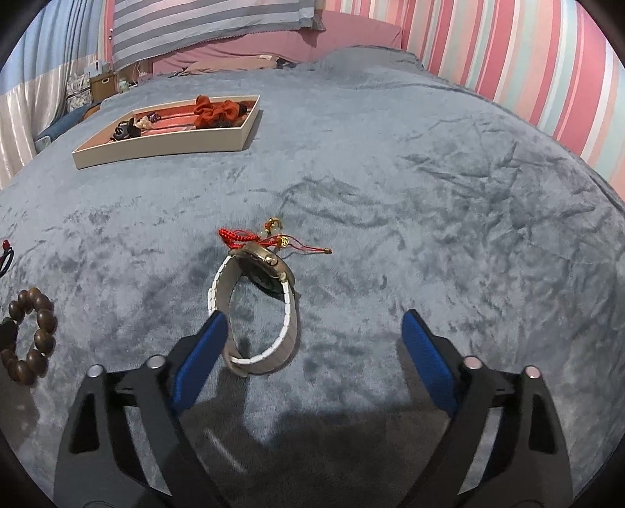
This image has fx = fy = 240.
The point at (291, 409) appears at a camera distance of four inches.
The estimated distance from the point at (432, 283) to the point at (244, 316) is six inches.
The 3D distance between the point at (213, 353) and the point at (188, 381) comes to one inch.
